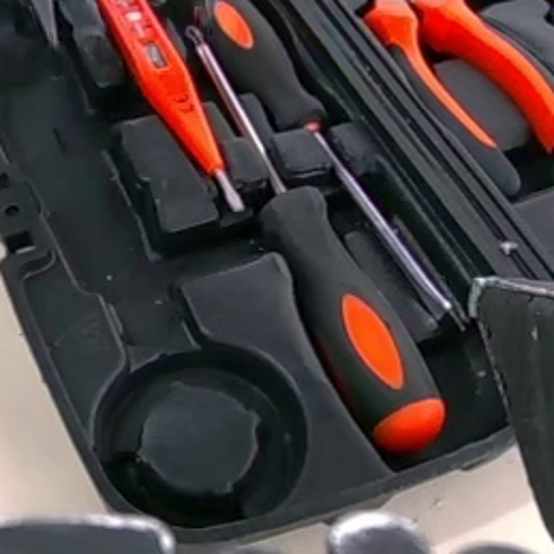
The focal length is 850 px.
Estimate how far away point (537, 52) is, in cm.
32.2
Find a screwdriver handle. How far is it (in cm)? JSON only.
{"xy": [379, 375], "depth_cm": 23.9}
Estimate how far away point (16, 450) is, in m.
0.253
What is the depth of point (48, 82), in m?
0.338
